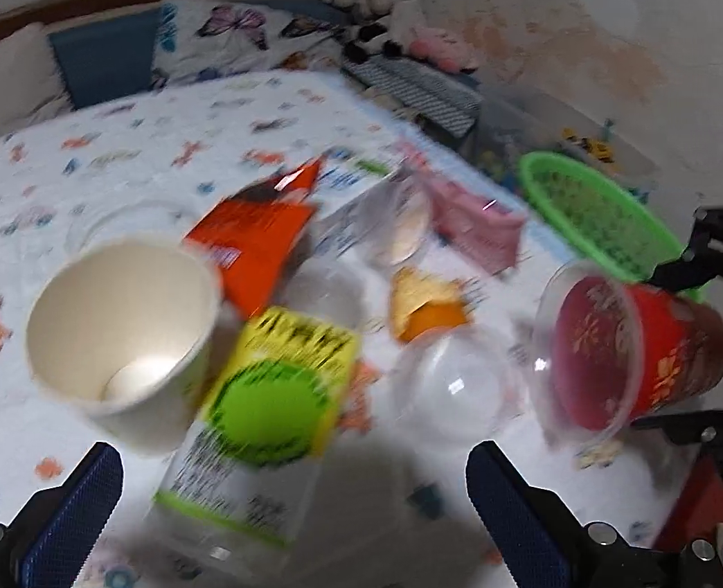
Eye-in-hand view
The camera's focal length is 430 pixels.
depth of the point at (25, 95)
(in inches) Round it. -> 29 inches
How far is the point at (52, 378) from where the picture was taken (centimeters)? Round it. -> 11 centimeters
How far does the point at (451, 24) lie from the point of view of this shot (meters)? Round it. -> 1.20 meters
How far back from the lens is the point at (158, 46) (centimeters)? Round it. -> 96 centimeters
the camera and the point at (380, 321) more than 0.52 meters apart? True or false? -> false
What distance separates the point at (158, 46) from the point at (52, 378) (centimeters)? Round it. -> 120 centimeters
